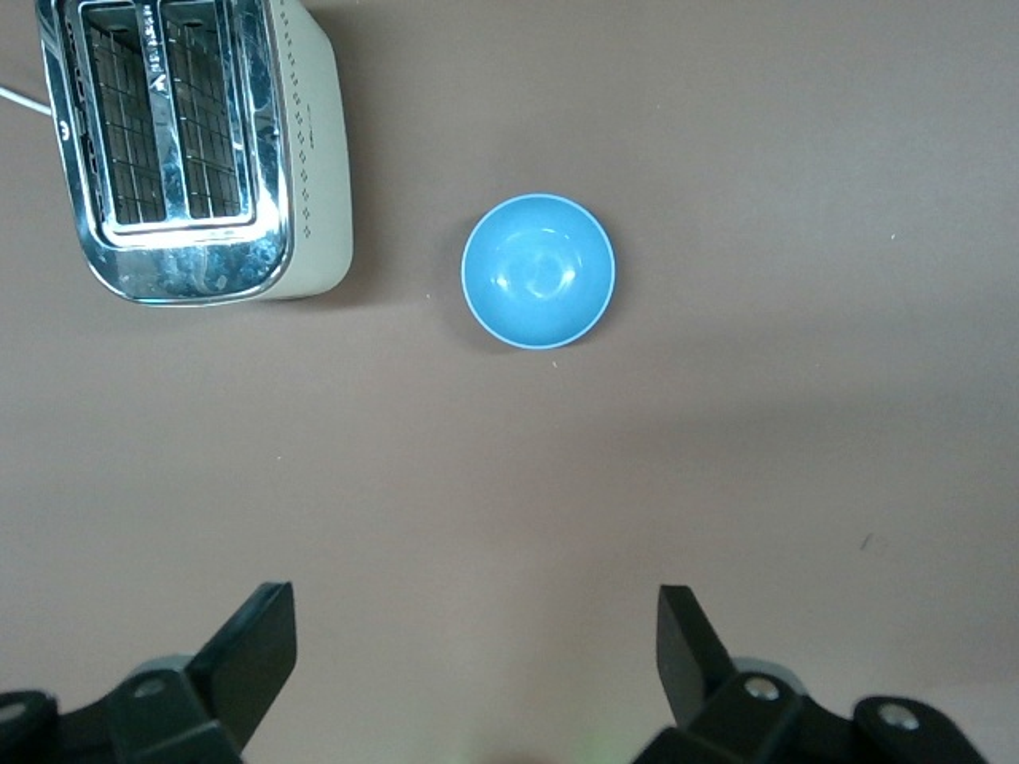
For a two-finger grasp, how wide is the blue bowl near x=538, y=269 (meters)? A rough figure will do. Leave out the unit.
0.14
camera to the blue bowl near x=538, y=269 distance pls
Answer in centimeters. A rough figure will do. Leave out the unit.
58
